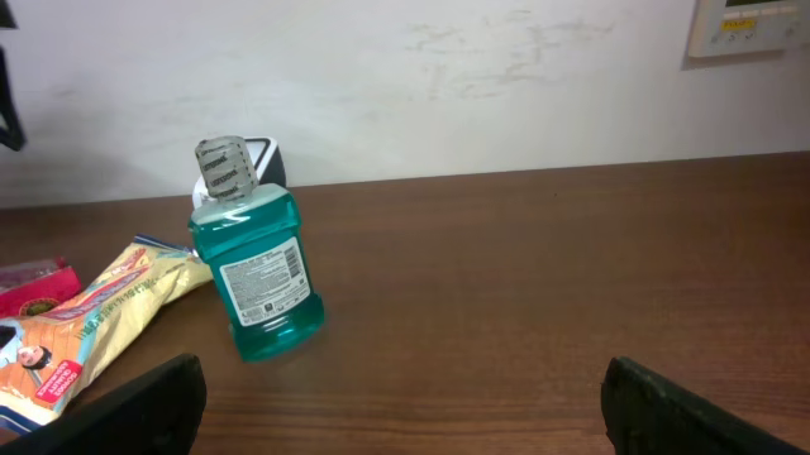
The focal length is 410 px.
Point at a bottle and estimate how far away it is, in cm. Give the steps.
Location: (243, 226)
Edge pixels: (205, 261), (299, 223)
Apparent span = sqrt((299 - 205)^2 + (261 - 223)^2) = 101 px
Physical span: about 6.9 cm
Depth = focal length * physical span / apparent span = 410 * 6.9 / 101 = 28.0 cm
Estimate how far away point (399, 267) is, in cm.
43.1
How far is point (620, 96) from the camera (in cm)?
55.6
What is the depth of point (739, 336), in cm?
30.5
